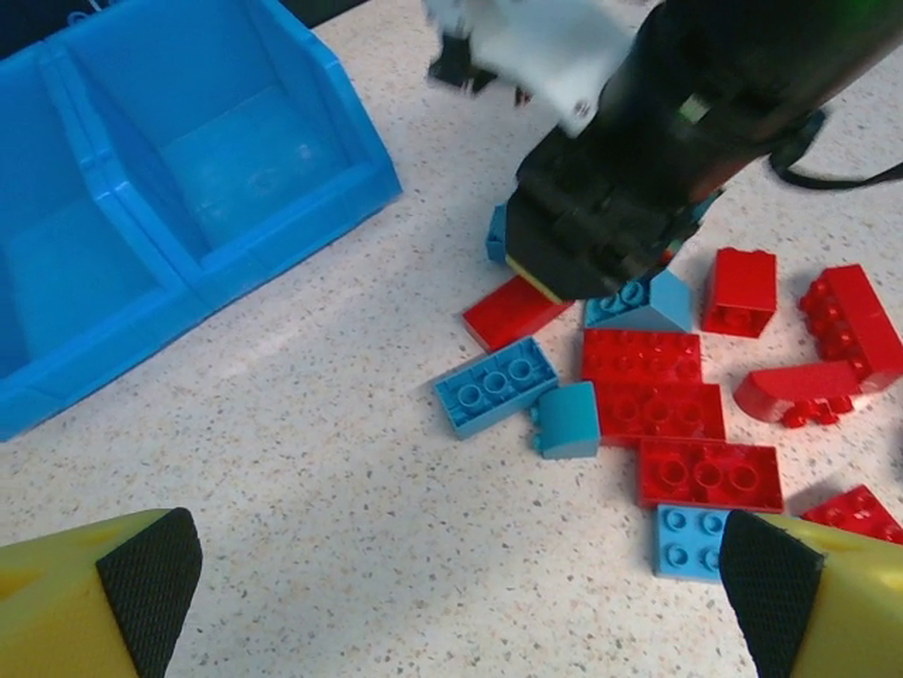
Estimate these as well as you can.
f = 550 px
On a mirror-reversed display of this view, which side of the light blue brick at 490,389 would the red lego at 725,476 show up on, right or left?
left

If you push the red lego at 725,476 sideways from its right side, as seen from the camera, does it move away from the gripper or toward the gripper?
toward the gripper

